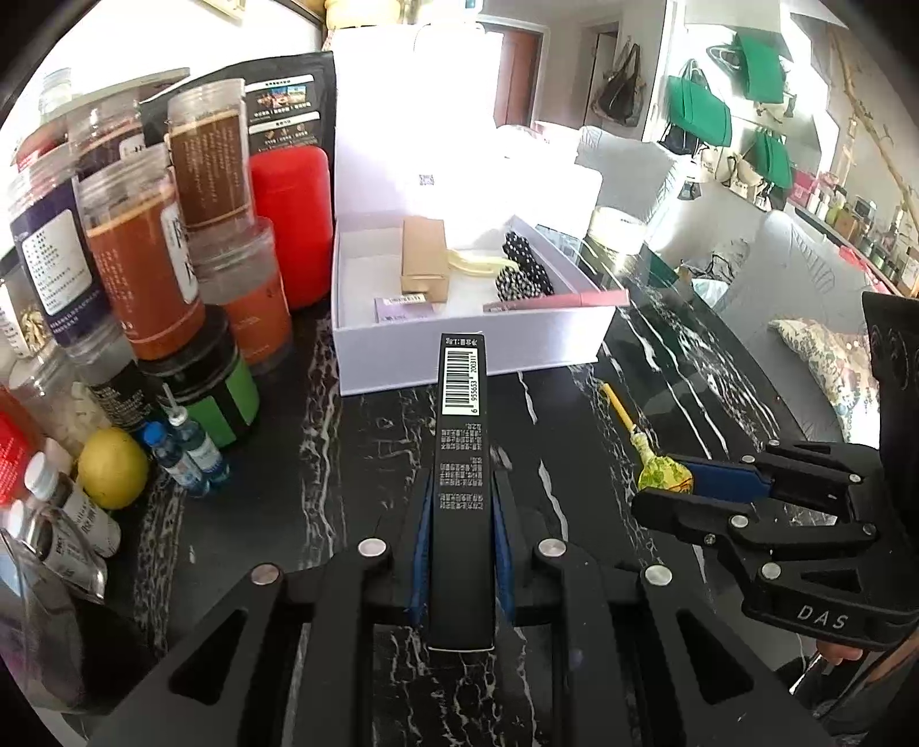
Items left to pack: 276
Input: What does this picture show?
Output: A gripper holds a slim black box over a dark marbled table, with an open white box of small items behind it, jars and bottles on the left, and another gripper holding a yellow-wrapped item on the right.
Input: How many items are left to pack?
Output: There are 276 items left to pack.
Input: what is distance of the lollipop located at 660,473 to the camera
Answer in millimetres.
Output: 133 mm.
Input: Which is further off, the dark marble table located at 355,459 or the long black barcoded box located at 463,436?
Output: The dark marble table.
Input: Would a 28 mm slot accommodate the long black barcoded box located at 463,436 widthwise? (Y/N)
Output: Y.
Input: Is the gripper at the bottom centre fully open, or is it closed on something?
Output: It is closed on a slim black box.
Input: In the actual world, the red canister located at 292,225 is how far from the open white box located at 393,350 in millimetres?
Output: 153 mm.
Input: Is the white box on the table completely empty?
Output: No, there are several small items inside it.
